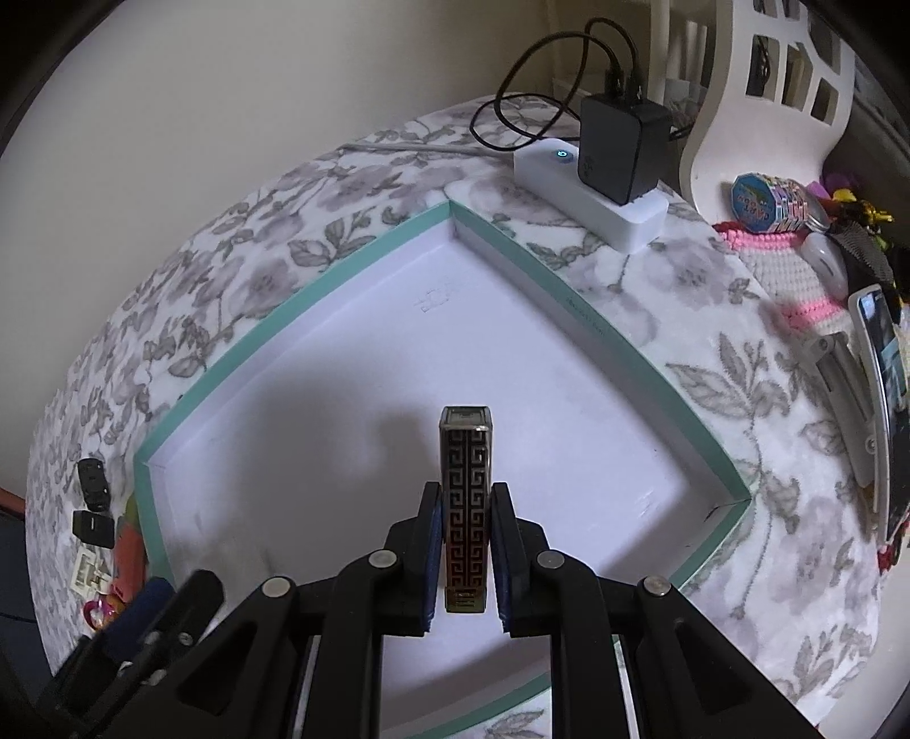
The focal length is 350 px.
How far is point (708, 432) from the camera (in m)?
0.118
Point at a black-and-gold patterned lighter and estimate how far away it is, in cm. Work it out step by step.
Location: (465, 488)
Endpoints: (445, 509), (487, 509)
Size in the image = 487 - 445 = 42 px
Real size ~ 1.4 cm
Distance from the camera = focal length * real size / size in the image = 350 * 1.4 / 42 = 11.7 cm
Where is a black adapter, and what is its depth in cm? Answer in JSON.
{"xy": [617, 154], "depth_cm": 14.3}
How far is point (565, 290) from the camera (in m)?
0.158
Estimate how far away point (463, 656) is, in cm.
12.6
